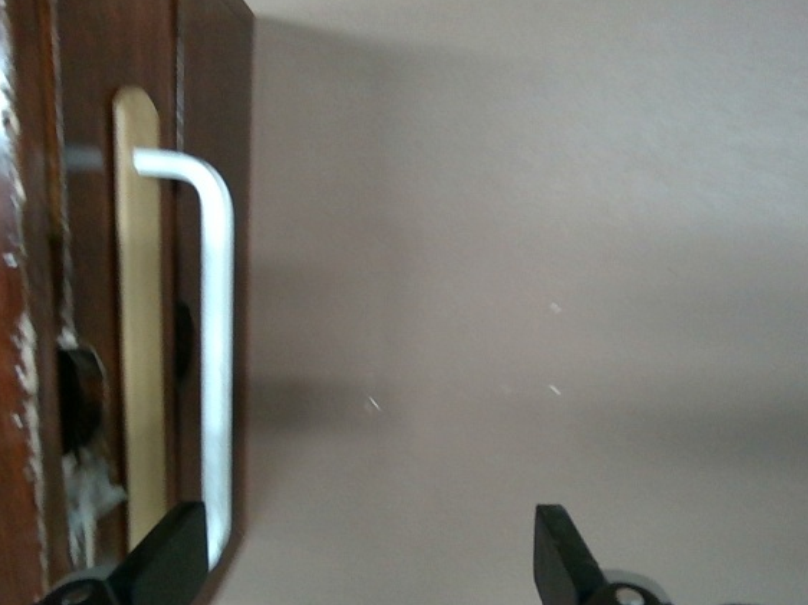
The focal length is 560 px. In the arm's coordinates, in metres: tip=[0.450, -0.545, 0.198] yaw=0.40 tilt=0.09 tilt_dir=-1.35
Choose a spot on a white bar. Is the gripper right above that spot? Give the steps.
White bar: at (153, 163)
Spot straight below the gripper: (395, 361)
Error right in the picture ≈ -0.078 m
Error up in the picture ≈ 0.113 m
Picture right, in the arm's axes = (cos(yaw), sin(yaw)) = (cos(0.40), sin(0.40)) = (0.921, 0.389)
Picture up, in the arm's axes = (-sin(yaw), cos(yaw)) = (-0.389, 0.921)
Move = error right × picture right + error up × picture up = -0.078 × (0.921, 0.389) + 0.113 × (-0.389, 0.921) = (-0.116, 0.074) m
New position = tip + move = (0.450, -0.545) + (-0.116, 0.074) = (0.334, -0.471) m
Length of the move = √((-0.116)² + 0.074²) = 0.138 m
Lined up (within 0.02 m)? 0.138 ≥ 0.02, so no
